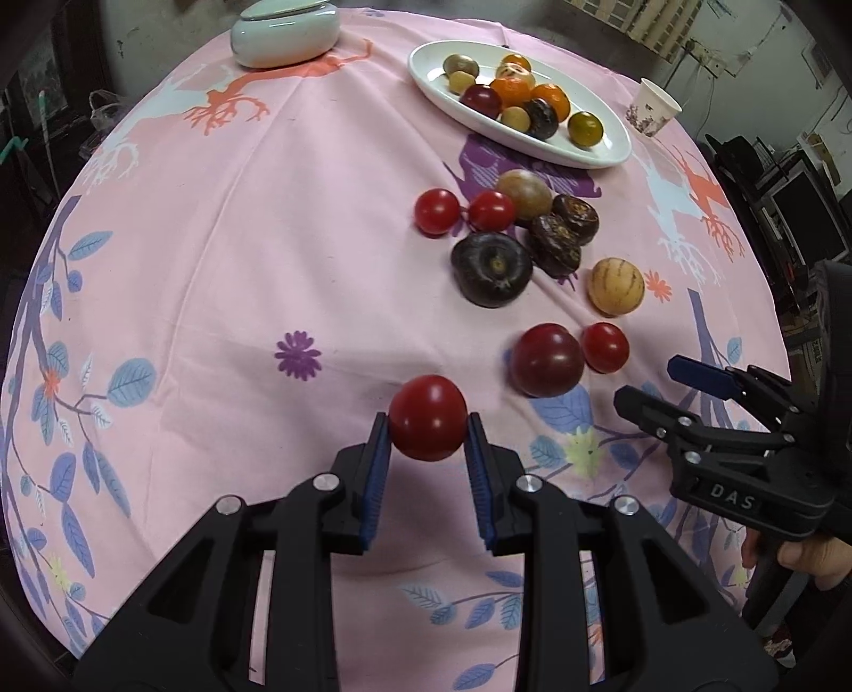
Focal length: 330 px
(1) Do you know how wide the red tomato is? In inches, please. Answer in JSON.
Solution: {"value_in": 1.1}
(2) How distant is the plum near (547,361) from the red tomato near (429,418)? In inches, please. Answer in JSON.
Solution: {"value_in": 3.0}
(3) how far away is the red tomato from the camera in this shot
In inches, please. Answer in JSON.
Solution: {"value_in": 4.3}
(4) Find the depth of the tablecloth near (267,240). In inches, please. Answer in JSON.
Solution: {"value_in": 7.1}
(5) Compute the depth of the plum in camera coordinates. In inches, please. Answer in JSON.
Solution: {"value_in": 6.1}
